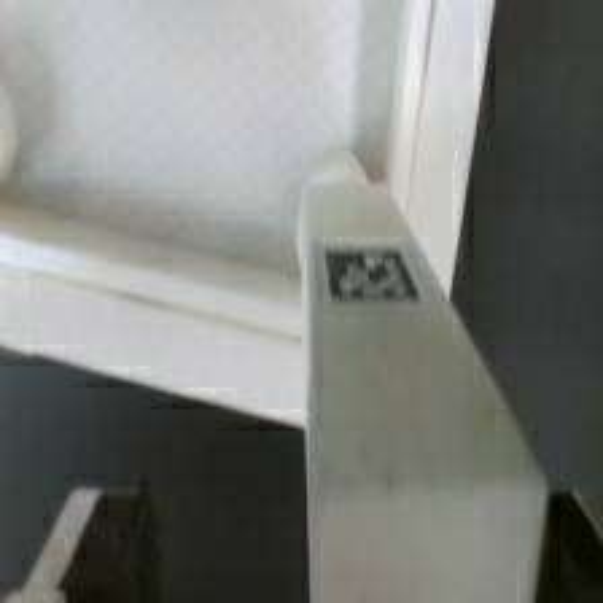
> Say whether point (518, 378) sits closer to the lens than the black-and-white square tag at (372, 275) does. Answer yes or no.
No
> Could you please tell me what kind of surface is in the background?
The background is a plain, dark grey surface.
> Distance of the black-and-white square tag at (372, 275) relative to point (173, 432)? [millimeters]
167
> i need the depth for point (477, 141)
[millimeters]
193
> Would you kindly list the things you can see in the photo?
White square leg-like piece, black-and-white tag, white tray-like panel, parts of gripper fingers, dark surface
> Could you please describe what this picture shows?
A long white square piece with a black-and-white tag near one end reaches toward the corner of a flat white tray-like part with raised edges, above a dark surface.
